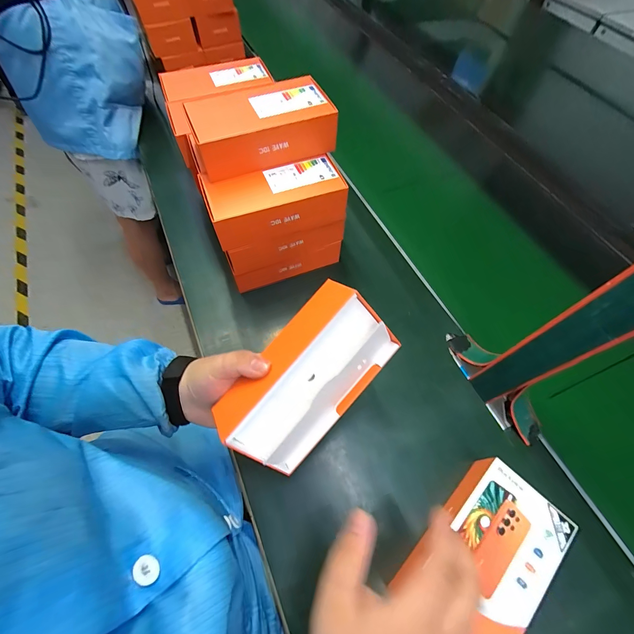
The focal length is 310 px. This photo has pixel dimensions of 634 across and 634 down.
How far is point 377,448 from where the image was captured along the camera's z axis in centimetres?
42.3

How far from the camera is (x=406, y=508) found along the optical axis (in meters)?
0.392

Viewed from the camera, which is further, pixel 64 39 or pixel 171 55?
pixel 171 55

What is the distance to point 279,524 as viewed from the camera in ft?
1.330

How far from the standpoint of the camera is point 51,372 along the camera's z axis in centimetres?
32.5

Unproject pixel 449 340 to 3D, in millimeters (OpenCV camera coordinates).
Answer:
(214, 39, 508)

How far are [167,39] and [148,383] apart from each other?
765mm

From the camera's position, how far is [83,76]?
622 mm

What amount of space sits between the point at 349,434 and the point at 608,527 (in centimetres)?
34.0

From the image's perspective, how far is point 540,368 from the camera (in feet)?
1.131

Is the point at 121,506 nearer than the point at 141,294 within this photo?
Yes

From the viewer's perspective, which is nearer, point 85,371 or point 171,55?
point 85,371

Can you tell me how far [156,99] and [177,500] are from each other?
90.8 cm

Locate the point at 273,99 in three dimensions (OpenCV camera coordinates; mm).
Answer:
(-60, -302, 436)

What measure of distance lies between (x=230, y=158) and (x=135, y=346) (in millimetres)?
267

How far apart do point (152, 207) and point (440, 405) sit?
878 mm

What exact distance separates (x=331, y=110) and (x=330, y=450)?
457mm

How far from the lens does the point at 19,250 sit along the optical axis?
1524mm

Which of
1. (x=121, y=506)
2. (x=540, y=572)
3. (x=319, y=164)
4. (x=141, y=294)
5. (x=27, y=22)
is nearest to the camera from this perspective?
(x=121, y=506)

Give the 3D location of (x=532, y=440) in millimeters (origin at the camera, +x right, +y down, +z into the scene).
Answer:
(296, 169, 430)

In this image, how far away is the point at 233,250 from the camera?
17.76 inches

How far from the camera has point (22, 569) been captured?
0.169 meters

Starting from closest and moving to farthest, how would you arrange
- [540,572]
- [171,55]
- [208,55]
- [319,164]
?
[540,572], [319,164], [171,55], [208,55]
